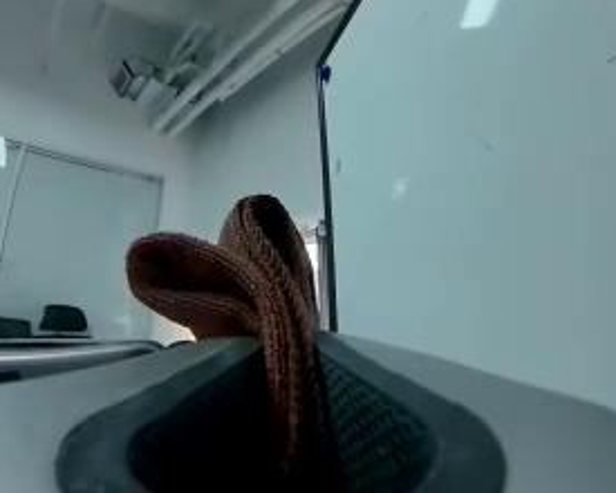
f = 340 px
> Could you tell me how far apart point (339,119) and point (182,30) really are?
3095 mm
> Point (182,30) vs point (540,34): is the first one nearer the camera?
nope
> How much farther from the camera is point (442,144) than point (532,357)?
78 mm
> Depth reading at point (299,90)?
2109 mm
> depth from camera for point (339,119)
464 mm
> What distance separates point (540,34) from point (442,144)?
124 mm
